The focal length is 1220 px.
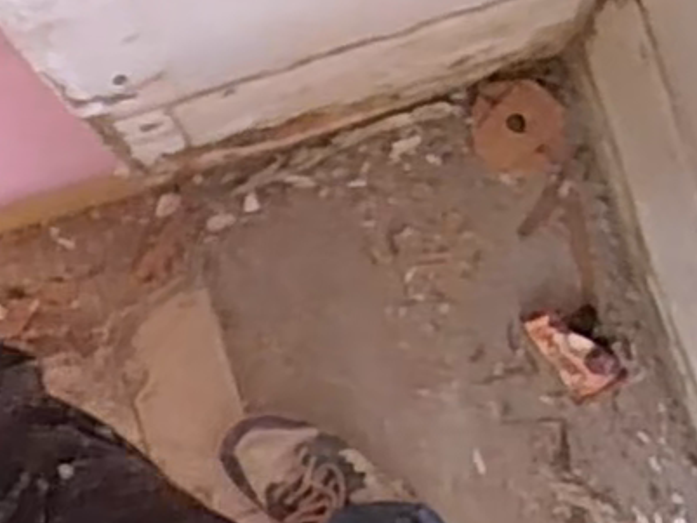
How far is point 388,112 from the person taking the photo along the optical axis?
140.1 centimetres

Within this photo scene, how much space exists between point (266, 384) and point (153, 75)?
51.8 centimetres

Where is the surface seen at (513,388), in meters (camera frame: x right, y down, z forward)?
(0.186, 0.143, 1.375)

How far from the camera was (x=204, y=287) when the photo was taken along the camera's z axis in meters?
1.42

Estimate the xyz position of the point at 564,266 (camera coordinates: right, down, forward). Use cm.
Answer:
(24.8, 0.6, 140.0)

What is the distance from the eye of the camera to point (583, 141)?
141.7 centimetres

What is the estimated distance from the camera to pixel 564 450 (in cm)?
137.2

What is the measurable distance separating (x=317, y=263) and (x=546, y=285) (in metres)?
0.26

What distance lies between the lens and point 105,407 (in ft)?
4.63

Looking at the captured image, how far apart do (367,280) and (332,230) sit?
0.231 feet

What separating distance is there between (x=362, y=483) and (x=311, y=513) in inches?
2.46

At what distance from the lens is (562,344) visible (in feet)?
4.49

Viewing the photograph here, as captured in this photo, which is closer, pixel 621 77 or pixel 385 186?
pixel 621 77

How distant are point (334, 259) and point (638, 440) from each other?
0.40 meters

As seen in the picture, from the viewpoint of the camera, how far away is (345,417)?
55.66 inches

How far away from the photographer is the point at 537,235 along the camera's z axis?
1407 millimetres

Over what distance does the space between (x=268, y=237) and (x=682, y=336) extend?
0.47 meters

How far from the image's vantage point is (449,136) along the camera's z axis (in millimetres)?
1411

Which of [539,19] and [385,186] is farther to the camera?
[385,186]

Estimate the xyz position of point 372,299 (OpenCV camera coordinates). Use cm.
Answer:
(2.8, 4.4, 140.1)
